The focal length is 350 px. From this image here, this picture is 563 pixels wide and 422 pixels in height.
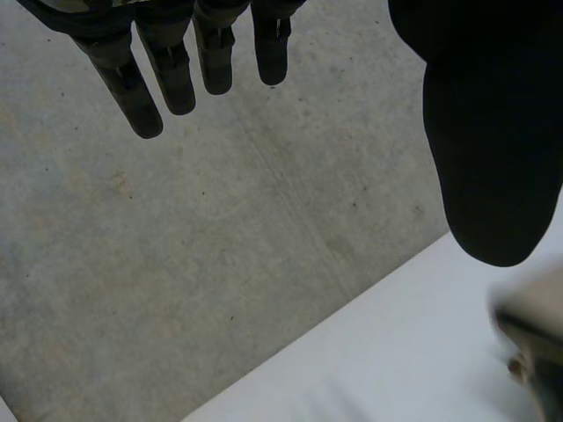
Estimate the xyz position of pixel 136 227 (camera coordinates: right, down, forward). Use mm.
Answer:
(-251, 23, 594)

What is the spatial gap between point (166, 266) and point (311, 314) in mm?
278

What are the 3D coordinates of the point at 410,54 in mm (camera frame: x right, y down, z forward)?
(265, -332, 710)

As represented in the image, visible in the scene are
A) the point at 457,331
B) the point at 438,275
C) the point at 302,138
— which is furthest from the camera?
the point at 302,138

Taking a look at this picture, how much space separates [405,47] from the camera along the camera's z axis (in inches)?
27.92

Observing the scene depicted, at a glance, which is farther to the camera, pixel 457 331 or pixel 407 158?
pixel 407 158

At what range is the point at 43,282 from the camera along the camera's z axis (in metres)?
0.562

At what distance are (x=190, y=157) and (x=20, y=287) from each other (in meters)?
0.347

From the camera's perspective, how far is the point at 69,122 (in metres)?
0.581

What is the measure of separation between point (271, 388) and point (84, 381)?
0.317m

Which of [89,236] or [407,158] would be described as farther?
[407,158]

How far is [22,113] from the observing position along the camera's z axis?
1.860 ft

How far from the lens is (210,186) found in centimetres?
62.2

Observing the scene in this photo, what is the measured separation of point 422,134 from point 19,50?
74.7 centimetres

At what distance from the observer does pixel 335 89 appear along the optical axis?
67.6 cm

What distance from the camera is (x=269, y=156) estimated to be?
2.116 ft

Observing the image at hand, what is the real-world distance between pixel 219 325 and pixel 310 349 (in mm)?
166

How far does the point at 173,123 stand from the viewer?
2.013 feet

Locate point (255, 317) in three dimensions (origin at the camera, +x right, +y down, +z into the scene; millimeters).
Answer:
(-49, 189, 627)

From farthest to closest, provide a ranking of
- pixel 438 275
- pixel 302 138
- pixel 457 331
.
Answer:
pixel 302 138
pixel 438 275
pixel 457 331

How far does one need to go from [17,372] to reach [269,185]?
514 mm

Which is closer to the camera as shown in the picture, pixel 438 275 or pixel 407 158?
pixel 438 275

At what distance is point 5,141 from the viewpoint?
0.561m
